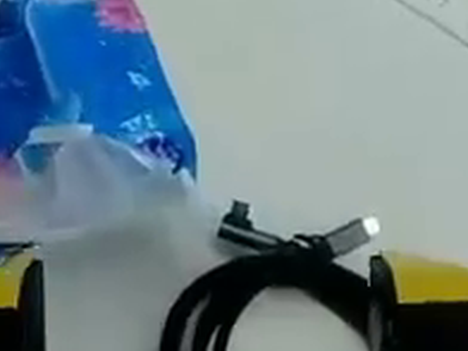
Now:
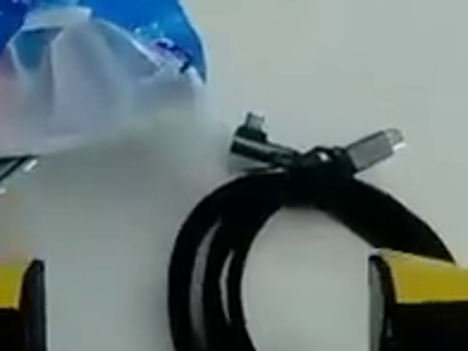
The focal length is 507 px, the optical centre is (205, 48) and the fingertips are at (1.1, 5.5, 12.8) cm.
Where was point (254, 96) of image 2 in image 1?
[241, 180]
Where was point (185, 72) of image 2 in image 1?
[177, 174]
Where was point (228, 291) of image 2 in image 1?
out of view
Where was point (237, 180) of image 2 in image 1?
[224, 264]
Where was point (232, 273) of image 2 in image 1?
[217, 348]
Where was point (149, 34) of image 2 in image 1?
[142, 126]
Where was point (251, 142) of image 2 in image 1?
[238, 228]
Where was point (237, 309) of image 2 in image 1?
out of view
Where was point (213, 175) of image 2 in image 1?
[202, 258]
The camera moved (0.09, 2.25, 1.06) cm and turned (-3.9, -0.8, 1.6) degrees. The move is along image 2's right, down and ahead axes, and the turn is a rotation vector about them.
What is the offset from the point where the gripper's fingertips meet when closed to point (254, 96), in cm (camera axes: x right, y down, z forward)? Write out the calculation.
Same point in image 1: (241, 180)
Lens distortion: small
Without the rotation = (241, 180) rotated by (3.9, 0.8, -1.6) degrees = (251, 143)
Shift in y = 143 - 96 = 47 px
Pixels from centre = 143 - 48 = 95 px
Depth = (focal length · move down - pixels from centre · move ahead) / shift = (507 · 2.25 - 95 · 1.06) / 47 = (1140.75 - 100.7) / 47 = 1040.05 / 47 = 22.1 cm
Right of the camera = (x - centre x) · depth / focal length = (254 - 205) · 22.1 / 507 = 2.1 cm
Down from the camera = (y - centre y) · depth / focal length = (96 - 48) · 22.1 / 507 = 2.1 cm
Offset = (right, down, depth) - fingertips = (2.1, 2.1, 22.1) - (1.1, 5.5, 12.8) = (1.0, -3.4, 9.3) cm
Between the fingers? no
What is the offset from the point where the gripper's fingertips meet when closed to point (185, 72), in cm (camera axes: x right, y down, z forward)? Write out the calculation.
Same point in image 1: (177, 174)
Lens distortion: small
Without the rotation = (177, 174) rotated by (3.9, 0.8, -1.6) degrees = (187, 138)
Shift in y = 138 - 72 = 66 px
Pixels from centre = 138 - 48 = 90 px
Depth = (focal length · move down - pixels from centre · move ahead) / shift = (507 · 2.25 - 90 · 1.06) / 66 = (1140.75 - 95.4) / 66 = 1045.35 / 66 = 15.8 cm
Right of the camera = (x - centre x) · depth / focal length = (185 - 205) · 15.8 / 507 = -0.6 cm
Down from the camera = (y - centre y) · depth / focal length = (72 - 48) · 15.8 / 507 = 0.7 cm
Offset = (right, down, depth) - fingertips = (-0.6, 0.7, 15.8) - (1.1, 5.5, 12.8) = (-1.7, -4.8, 3.0) cm
Between the fingers? no
